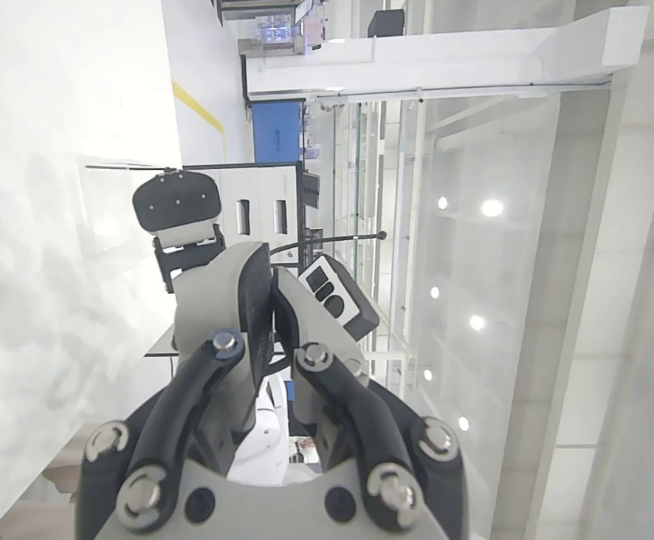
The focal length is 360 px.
* **point <415, 226> or point <229, 183> nearer camera:** point <229, 183>
* **viewer distance to point <331, 6>:** 13 feet
* **point-to-point distance point <415, 226>–point <41, 75>:** 16 feet
* **nearer item, point <41, 75> vs point <334, 86>:** point <41, 75>
